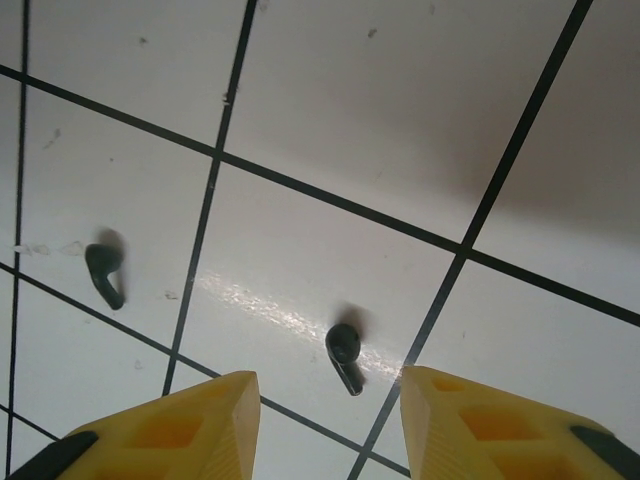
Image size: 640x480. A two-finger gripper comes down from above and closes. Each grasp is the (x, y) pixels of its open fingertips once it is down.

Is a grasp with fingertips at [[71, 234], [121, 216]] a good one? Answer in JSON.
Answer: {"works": false, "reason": "misses"}

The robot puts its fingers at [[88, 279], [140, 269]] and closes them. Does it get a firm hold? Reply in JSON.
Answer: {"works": true}

